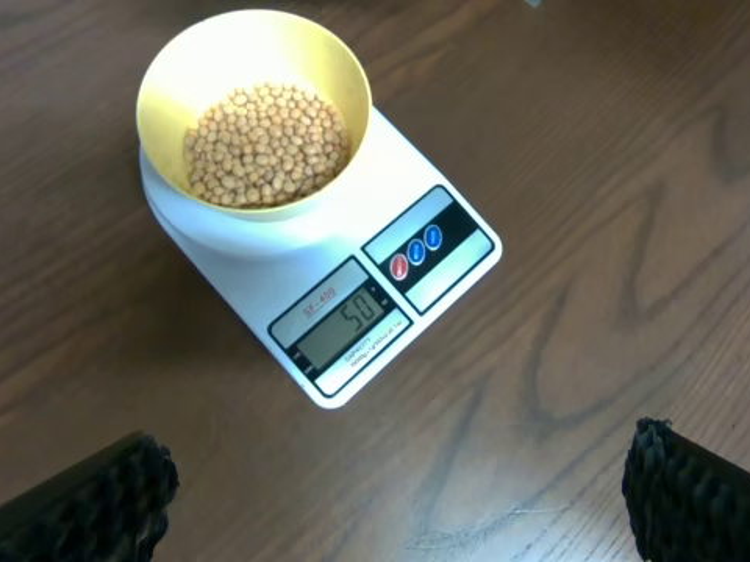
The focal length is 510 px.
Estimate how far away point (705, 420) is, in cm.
31.9
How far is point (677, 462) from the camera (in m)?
0.08
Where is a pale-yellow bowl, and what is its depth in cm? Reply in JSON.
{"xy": [249, 47], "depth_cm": 28.9}
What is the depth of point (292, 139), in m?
0.29
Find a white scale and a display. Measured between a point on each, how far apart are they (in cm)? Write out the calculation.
White scale: at (339, 278), depth ≈ 30.3 cm
Display: at (357, 314), depth ≈ 30.1 cm
Offset across the image ≈ 2.4 cm
Depth offset = 30.3 − 30.1 = 0.2 cm
Straight-line distance = √(offset across the image² + depth offset²) = √(2.4² + 0.2²) = 2.4 cm
